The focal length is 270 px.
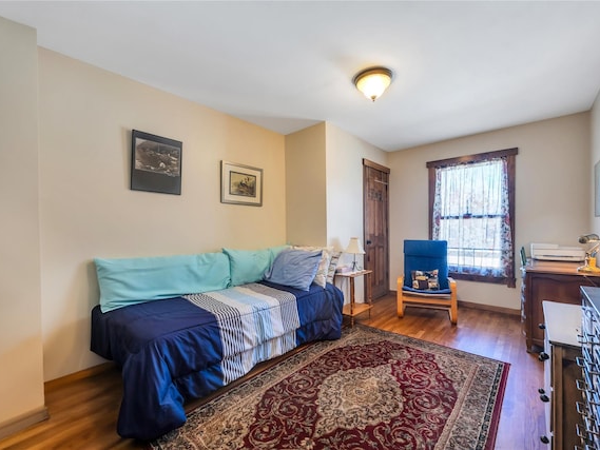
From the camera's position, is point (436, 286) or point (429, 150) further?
point (429, 150)

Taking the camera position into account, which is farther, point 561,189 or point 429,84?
point 561,189

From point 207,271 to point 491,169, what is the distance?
12.7 feet

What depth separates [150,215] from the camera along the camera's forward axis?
2544mm

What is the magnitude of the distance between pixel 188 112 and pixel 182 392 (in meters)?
2.51

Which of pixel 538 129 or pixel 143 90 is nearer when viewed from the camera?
pixel 143 90

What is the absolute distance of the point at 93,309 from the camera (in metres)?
2.20

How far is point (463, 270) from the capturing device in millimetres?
3828

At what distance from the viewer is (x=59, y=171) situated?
2.08 metres

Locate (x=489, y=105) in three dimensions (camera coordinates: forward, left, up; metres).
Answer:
(2.86, -2.07, 1.30)

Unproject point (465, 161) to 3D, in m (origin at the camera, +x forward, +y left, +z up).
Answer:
(3.78, -2.39, 0.91)

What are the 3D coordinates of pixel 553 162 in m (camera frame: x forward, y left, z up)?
(3.20, -3.11, 0.76)

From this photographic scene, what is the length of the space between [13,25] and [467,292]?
17.1 feet

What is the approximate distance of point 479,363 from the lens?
2.21 meters

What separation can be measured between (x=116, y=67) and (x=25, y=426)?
2593 millimetres

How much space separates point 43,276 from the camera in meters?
2.00

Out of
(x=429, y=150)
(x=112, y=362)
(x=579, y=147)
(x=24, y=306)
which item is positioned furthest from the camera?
(x=429, y=150)

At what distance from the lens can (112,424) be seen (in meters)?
1.66

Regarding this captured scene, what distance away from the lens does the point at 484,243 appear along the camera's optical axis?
144 inches

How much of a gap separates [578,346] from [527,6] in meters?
1.89

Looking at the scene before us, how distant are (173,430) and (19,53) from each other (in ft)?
8.21

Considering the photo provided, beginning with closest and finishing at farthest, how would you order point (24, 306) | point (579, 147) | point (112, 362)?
point (24, 306), point (112, 362), point (579, 147)

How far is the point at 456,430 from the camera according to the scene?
1.51 meters
